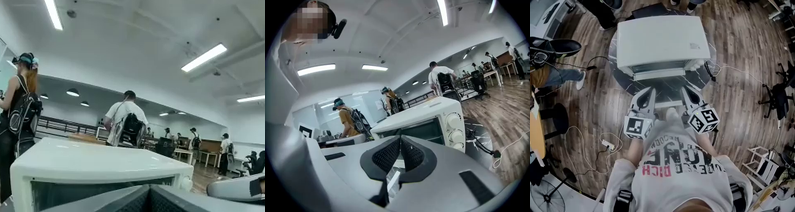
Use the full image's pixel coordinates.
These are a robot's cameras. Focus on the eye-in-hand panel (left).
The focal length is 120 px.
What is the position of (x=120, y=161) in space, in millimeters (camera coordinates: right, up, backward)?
(-29, -123, -244)

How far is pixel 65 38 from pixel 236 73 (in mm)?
5304

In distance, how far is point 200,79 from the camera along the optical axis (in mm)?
3880

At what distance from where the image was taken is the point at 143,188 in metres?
0.09

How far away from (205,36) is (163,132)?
146.35 inches

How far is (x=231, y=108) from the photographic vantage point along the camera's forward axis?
190.56 inches

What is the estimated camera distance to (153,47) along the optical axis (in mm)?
3277

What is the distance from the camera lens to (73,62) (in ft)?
10.79

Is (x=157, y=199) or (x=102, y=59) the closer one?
(x=157, y=199)

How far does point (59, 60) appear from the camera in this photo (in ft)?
10.44

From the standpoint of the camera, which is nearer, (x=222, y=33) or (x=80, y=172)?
(x=80, y=172)

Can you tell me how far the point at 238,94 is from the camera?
3875 mm

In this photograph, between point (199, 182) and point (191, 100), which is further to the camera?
point (191, 100)

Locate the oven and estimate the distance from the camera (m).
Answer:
(105, 158), 0.250 m

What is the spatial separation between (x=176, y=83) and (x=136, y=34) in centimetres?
208.9

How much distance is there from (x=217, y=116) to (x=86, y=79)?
538.3cm

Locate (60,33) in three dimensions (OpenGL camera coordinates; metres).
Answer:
(-1.997, 2.056, -2.941)

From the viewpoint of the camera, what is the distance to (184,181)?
0.26 meters
